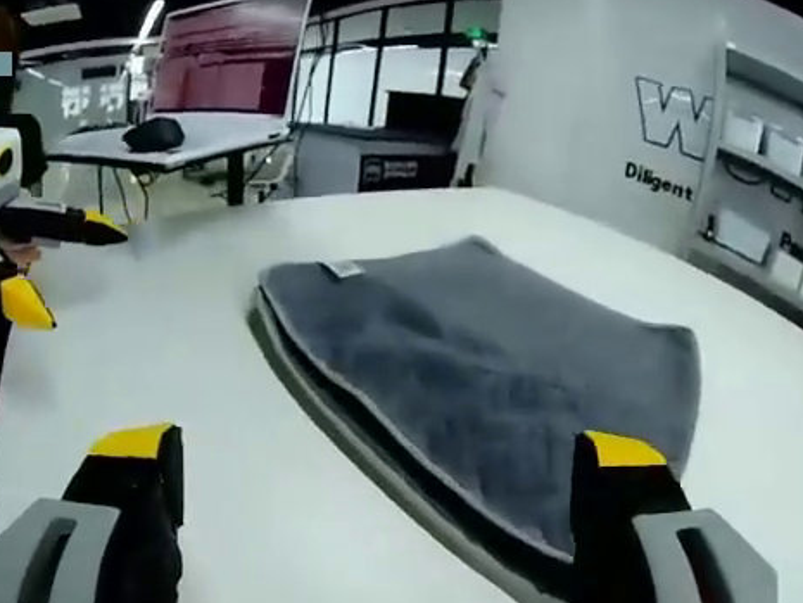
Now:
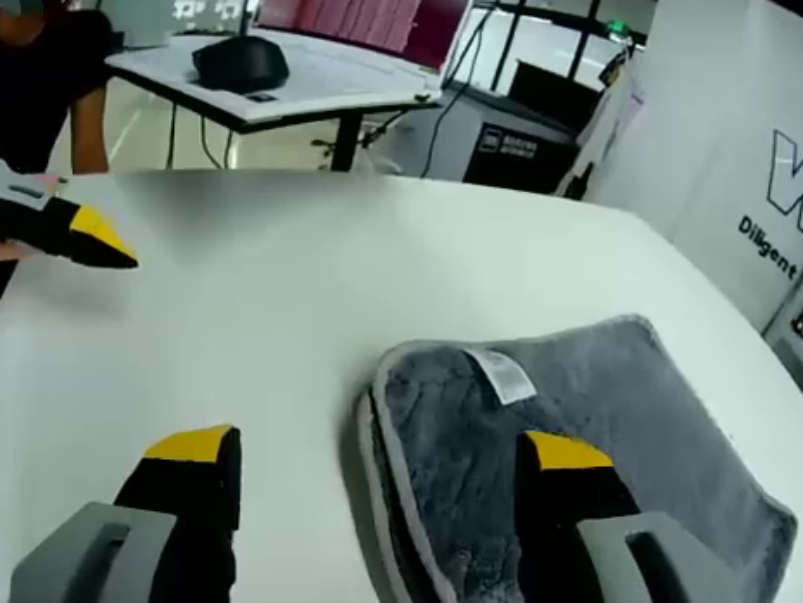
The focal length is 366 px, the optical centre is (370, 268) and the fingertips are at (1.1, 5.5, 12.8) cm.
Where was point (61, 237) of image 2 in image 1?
[77, 229]
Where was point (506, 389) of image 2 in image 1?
[343, 271]
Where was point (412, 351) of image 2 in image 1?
[279, 266]
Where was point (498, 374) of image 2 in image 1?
[338, 266]
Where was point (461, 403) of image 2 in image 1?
[317, 282]
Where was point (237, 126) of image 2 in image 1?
[161, 170]
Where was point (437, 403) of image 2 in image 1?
[300, 283]
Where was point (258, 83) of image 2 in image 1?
[168, 145]
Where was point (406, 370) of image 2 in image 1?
[277, 273]
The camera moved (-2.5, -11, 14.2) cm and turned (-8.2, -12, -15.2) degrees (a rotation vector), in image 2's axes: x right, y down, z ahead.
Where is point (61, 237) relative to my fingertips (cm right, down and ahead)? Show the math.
Match in image 1: (77, 229)
Lens distortion: too large to triangulate
Estimated depth ≈ 15.1 cm
Right of the camera ≈ -17.5 cm
Down from the camera ≈ -1.8 cm
From the fingertips = (right, down, depth) - fingertips = (-17.5, -1.8, 15.1) - (1.1, 5.5, 12.8) = (-18.6, -7.3, 2.3) cm
If I closed now, would that point be between the fingertips? no
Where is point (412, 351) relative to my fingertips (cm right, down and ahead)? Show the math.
Match in image 1: (279, 266)
Lens distortion: small
Without the rotation = (279, 266) rotated by (8.2, 12, 15.2) degrees = (366, 201)
Shift in y = 201 - 351 = -150 px
Pixels from centre = 201 - 268 = -67 px
Depth = (focal length * move down - pixels from centre * move ahead) / shift = (366 * (-11) - (-67) * 14.2) / (-150) = (-4026 - (-951.4)) / (-150) = -3074.6 / (-150) = 20.5 cm
Right of the camera ≈ 2.4 cm
Down from the camera ≈ 4.8 cm
From the fingertips = (right, down, depth) - fingertips = (2.4, 4.8, 20.5) - (1.1, 5.5, 12.8) = (1.3, -0.7, 7.7) cm
If I closed now, would that point be between the fingertips? no
